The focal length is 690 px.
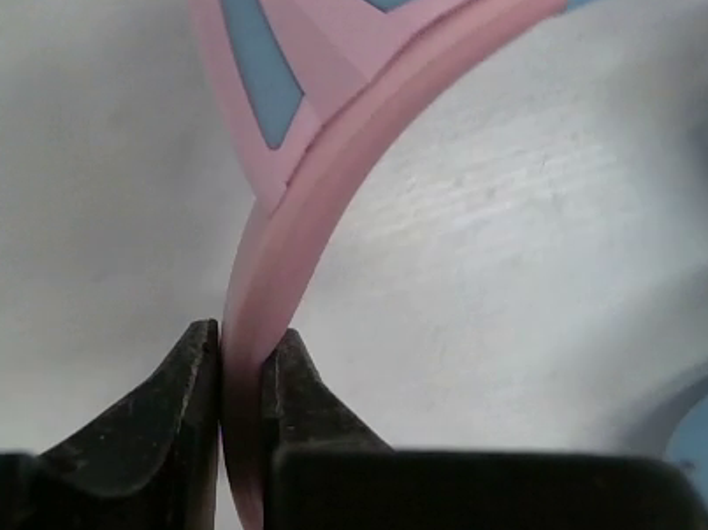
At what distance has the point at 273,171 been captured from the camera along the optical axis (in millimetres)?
114

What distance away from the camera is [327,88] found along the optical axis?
0.112 metres

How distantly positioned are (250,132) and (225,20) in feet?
0.059

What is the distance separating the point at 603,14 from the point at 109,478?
0.178 m

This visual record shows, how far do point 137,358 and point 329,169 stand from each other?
12.3 centimetres

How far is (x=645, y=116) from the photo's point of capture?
20.4 centimetres

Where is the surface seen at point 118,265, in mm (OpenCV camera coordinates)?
(-70, 0, 199)

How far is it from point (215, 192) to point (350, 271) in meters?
0.047

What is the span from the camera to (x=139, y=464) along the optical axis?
2.89 inches

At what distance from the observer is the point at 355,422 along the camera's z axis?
9.3cm

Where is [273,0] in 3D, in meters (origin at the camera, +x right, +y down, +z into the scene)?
(-0.013, -0.042, 0.107)

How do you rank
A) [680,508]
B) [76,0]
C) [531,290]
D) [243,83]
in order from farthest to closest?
[531,290] > [76,0] > [243,83] > [680,508]

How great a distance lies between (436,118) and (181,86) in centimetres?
7.1

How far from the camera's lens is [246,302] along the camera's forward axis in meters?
0.120

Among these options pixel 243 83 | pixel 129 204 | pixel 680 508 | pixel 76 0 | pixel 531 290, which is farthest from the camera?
pixel 531 290

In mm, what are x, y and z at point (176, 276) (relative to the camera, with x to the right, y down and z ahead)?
(-53, 3, 203)

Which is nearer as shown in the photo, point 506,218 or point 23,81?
point 23,81

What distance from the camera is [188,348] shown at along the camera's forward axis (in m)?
0.124

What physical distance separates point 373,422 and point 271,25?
0.151 metres

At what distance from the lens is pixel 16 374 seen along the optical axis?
8.15 inches

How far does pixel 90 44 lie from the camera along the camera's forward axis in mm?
177

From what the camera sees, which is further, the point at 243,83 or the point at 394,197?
the point at 394,197

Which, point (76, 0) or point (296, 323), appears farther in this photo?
point (296, 323)
